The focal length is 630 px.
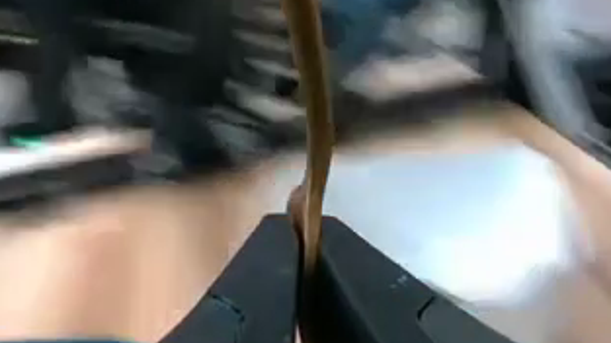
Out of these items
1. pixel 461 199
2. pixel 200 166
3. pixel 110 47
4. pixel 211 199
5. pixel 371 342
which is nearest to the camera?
pixel 371 342

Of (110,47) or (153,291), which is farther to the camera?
(153,291)

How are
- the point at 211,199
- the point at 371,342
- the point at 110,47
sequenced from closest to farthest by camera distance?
the point at 371,342 → the point at 110,47 → the point at 211,199

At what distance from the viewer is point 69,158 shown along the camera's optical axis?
757 millimetres

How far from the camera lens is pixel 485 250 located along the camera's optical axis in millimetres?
495

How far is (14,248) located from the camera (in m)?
0.618

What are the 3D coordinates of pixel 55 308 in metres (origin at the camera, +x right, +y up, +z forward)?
(-0.209, -0.115, 0.518)

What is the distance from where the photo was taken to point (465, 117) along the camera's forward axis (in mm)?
722

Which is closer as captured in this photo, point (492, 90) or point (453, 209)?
point (453, 209)

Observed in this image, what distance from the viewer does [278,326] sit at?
6.8 cm

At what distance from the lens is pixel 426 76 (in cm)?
81.1

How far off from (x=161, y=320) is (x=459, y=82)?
1.552 feet

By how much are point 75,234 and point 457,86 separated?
18.40 inches

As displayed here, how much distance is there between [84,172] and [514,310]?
52.0 centimetres

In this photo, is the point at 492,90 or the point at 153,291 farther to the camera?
the point at 492,90

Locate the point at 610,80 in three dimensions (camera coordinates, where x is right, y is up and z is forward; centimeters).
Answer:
(33.8, 10.3, 73.2)

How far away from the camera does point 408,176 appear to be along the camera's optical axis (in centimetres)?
48.2

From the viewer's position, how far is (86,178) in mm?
705

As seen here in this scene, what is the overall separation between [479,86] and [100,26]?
1.823 ft

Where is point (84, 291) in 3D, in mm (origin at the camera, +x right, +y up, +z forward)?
(-190, -103, 535)

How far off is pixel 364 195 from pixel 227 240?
0.146 m

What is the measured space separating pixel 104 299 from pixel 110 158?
0.262 meters

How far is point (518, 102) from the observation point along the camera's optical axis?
0.722 meters
